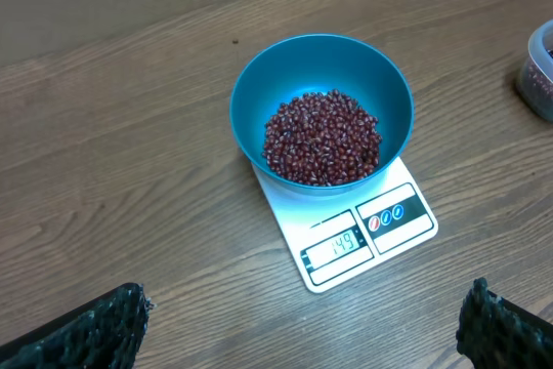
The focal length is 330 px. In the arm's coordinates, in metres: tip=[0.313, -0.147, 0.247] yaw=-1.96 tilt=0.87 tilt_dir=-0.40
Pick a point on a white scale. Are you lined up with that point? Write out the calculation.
White scale: at (349, 230)
Spot straight below the gripper: (305, 324)
Gap right in the image ≈ 0.045 m
Gap up in the image ≈ 0.091 m
Image right, in the arm's axes = (cos(yaw), sin(yaw)) = (cos(-1.96), sin(-1.96)) = (-0.379, -0.925)
Image up, in the arm's axes = (-sin(yaw), cos(yaw)) = (0.925, -0.379)
Move = gap right · image right + gap up · image up = 0.045 · (-0.379, -0.925) + 0.091 · (0.925, -0.379) = (0.067, -0.076) m
Target = tip + move = (0.313, -0.147) + (0.067, -0.076) = (0.380, -0.223) m
Distance to move = √(0.067² + (-0.076)²) = 0.101 m
Lined up (within 0.02 m)? 0.101 ≥ 0.02, so no
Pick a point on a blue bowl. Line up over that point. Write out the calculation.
Blue bowl: at (314, 63)
Spot straight below the gripper: (305, 324)
Gap right in the image ≈ 0.008 m
Gap up in the image ≈ 0.258 m
Image right, in the arm's axes = (cos(yaw), sin(yaw)) = (cos(-1.96), sin(-1.96)) = (-0.379, -0.925)
Image up, in the arm's axes = (-sin(yaw), cos(yaw)) = (0.925, -0.379)
Move = gap right · image right + gap up · image up = 0.008 · (-0.379, -0.925) + 0.258 · (0.925, -0.379) = (0.236, -0.105) m
Target = tip + move = (0.313, -0.147) + (0.236, -0.105) = (0.549, -0.252) m
Distance to move = √(0.236² + (-0.105)²) = 0.258 m
Lined up to begin with (within 0.02 m)? 0.258 ≥ 0.02, so no
